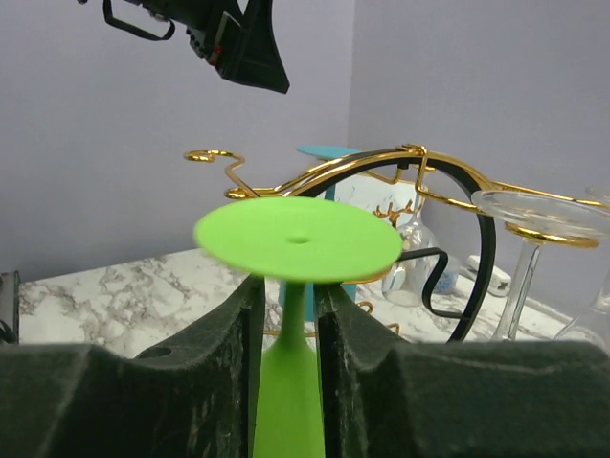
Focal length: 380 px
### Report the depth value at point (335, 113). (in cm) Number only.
94.6

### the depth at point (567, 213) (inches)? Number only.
7.7

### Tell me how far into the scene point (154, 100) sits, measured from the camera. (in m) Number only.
0.699

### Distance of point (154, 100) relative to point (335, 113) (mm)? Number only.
437

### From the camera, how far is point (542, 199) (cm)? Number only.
20.9

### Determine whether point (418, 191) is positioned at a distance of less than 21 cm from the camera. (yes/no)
No.

